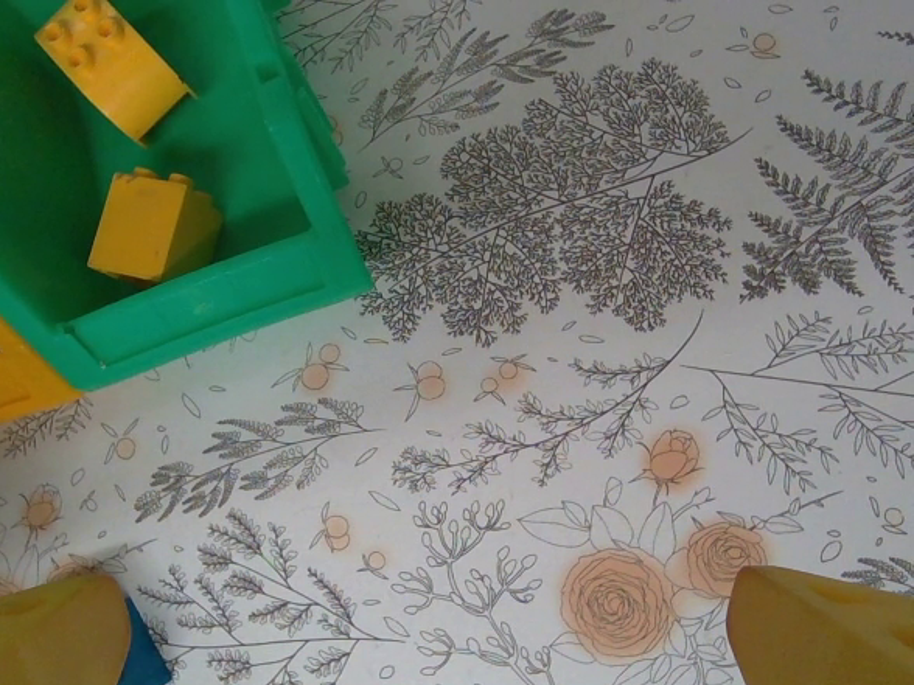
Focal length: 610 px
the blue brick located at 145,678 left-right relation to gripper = Left
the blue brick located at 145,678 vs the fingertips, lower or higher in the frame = Lower
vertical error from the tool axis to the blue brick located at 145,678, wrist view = 13.5 cm down
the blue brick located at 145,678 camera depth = 23.4 cm
